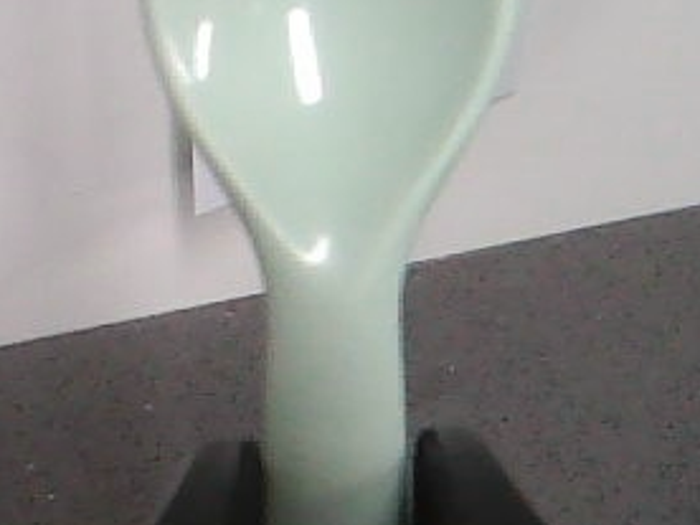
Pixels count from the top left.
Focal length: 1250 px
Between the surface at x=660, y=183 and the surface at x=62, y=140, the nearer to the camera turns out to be the surface at x=62, y=140.
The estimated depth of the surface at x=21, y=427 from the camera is 630 millimetres.
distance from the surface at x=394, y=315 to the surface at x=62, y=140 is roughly 513 millimetres
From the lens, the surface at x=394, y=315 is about 115 millimetres away.
